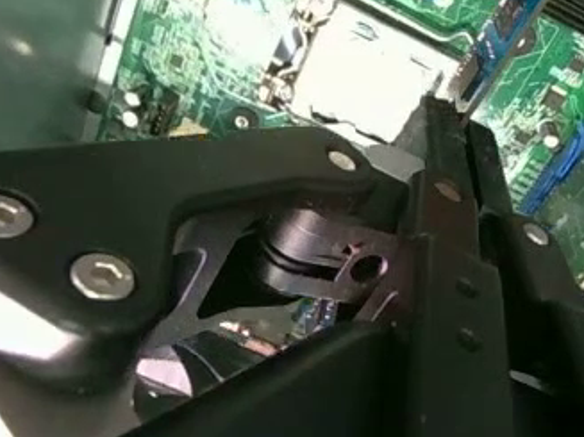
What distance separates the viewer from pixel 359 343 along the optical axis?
0.09 metres

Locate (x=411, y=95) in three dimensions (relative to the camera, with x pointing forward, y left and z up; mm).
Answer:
(247, -43, 44)

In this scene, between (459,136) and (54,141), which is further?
(54,141)

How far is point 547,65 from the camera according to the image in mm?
236

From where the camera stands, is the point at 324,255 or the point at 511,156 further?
the point at 511,156

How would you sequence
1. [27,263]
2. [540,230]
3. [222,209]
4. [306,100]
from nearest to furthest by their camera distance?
[27,263]
[222,209]
[540,230]
[306,100]

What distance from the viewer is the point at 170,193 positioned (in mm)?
93

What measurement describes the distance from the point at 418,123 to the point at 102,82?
0.17m

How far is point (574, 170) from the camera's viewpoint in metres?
0.23

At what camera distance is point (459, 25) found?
0.773 feet

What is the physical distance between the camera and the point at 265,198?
10.4 centimetres

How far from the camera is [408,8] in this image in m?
0.24

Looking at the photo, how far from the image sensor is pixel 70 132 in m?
0.29

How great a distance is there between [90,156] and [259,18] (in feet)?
0.56

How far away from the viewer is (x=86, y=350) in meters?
0.07

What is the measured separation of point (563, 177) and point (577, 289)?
0.450 ft

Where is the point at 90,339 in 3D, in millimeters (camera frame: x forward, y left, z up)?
(72, 19, -12)

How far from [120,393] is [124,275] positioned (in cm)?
1.3

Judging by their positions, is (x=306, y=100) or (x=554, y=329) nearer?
(x=554, y=329)

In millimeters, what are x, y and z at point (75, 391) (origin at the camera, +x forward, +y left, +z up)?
(77, 22, -18)

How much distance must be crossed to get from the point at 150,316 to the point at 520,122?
0.669ft

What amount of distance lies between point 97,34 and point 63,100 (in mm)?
27

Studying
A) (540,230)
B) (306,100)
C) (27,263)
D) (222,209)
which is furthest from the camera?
(306,100)
